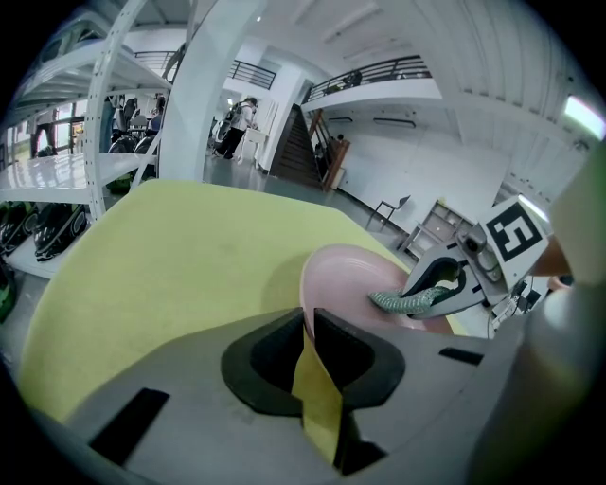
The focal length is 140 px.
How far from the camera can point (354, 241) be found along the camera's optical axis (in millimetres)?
374

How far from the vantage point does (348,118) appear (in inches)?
134.87

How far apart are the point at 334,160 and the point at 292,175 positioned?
3.457 feet

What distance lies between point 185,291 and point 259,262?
9.6 centimetres

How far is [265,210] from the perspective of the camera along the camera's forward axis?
31.4cm

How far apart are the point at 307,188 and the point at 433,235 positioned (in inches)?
101.10

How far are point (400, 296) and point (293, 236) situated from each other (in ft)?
0.680

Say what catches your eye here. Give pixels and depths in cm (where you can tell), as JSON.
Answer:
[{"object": "round pale pink plate", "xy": [346, 274], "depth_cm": 20.1}, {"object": "surface stand white metal shelves", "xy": [96, 142]}, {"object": "dark staircase", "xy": [295, 146], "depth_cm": 318.5}, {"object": "green mesh scrubber", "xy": [406, 301]}]

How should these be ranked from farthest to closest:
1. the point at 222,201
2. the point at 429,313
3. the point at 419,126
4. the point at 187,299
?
the point at 419,126, the point at 222,201, the point at 429,313, the point at 187,299

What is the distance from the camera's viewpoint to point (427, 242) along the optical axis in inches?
91.39

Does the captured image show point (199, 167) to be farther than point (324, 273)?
Yes

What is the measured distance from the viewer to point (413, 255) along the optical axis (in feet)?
8.379

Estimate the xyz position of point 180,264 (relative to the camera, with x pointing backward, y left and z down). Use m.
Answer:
(-0.128, 0.139, 0.027)

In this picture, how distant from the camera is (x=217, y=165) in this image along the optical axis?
2.026 m

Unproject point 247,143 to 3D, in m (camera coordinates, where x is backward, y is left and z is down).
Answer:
(-2.821, 1.355, -2.262)

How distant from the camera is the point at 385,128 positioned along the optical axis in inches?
113.46

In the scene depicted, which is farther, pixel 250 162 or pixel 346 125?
pixel 346 125

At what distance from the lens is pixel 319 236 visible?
318mm
